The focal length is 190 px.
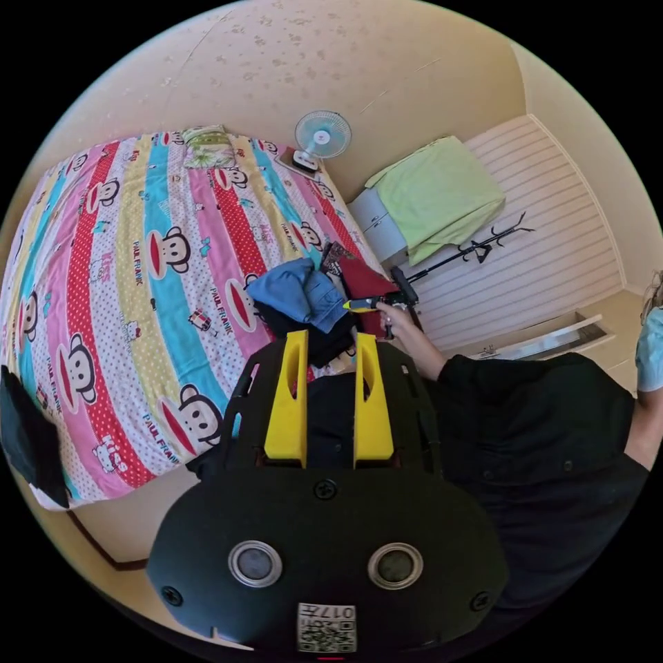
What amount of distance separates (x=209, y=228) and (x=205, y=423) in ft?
2.369

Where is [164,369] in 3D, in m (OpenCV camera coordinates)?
(-0.502, 0.089, 0.433)

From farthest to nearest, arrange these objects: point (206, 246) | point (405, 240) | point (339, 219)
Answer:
1. point (405, 240)
2. point (339, 219)
3. point (206, 246)

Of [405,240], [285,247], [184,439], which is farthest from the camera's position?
[405,240]

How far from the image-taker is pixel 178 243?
1.719 feet

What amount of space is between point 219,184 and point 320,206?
630mm

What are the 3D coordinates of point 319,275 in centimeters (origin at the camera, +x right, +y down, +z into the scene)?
(-6.3, -24.4, 72.2)

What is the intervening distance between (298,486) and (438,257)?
2477 mm

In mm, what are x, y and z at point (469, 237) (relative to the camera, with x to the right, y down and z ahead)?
(1389, -1047, 1573)

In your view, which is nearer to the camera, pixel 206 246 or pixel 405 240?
pixel 206 246

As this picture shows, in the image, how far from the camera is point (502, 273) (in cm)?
158.0

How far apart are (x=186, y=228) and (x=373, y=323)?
0.853 meters

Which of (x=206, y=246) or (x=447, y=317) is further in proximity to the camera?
(x=447, y=317)

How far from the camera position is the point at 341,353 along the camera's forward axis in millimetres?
814

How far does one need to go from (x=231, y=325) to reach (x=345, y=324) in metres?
0.407

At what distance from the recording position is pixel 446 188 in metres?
1.369

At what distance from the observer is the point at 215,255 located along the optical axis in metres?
0.618

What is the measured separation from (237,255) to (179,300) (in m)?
0.290

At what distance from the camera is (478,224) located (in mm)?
1387

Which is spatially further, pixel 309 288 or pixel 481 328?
pixel 481 328

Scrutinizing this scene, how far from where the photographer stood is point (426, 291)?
7.577ft

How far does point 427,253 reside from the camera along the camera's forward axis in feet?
6.225

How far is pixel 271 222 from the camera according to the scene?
81.4 cm
